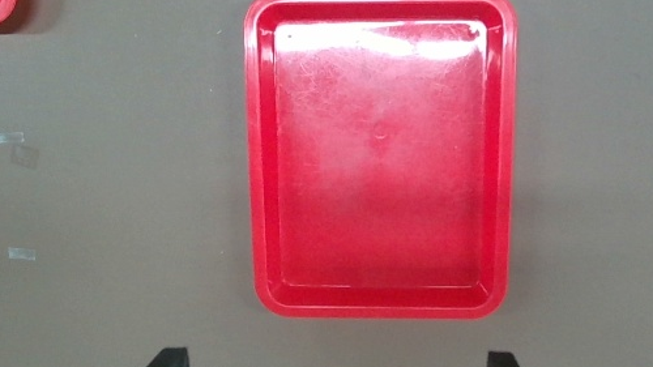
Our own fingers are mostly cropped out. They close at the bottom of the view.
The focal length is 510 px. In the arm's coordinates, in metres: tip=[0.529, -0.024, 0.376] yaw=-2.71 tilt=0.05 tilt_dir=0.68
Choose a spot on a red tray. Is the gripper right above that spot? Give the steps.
Red tray: pixel (380, 92)
Where the gripper would land: (379, 190)
Offset right in the picture ~ 0.003 m
Offset up in the picture ~ 0.103 m
Picture right, in the arm's axes = (cos(yaw), sin(yaw)) = (cos(-2.71), sin(-2.71)) = (-0.908, -0.418)
Picture up, in the arm's axes = (-sin(yaw), cos(yaw)) = (0.418, -0.908)
Move = offset right * picture right + offset up * picture up = 0.003 * (-0.908, -0.418) + 0.103 * (0.418, -0.908) = (0.040, -0.095) m
New position = tip + move = (0.529, -0.024) + (0.040, -0.095) = (0.569, -0.119) m
Distance to move = sqrt(0.040**2 + (-0.095)**2) = 0.103 m
Lined up (within 0.02 m)? 0.103 >= 0.02, so no
